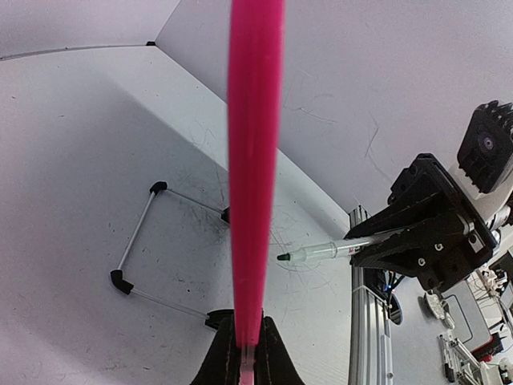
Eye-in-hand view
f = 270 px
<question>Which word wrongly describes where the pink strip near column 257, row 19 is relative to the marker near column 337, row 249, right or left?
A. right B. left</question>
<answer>A</answer>
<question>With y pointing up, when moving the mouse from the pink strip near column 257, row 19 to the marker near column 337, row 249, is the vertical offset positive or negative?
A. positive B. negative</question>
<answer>B</answer>
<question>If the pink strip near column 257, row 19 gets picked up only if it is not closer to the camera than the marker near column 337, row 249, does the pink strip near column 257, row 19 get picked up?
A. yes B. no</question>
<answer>B</answer>
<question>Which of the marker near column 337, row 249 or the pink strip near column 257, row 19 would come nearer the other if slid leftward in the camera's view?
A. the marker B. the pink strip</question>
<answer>A</answer>
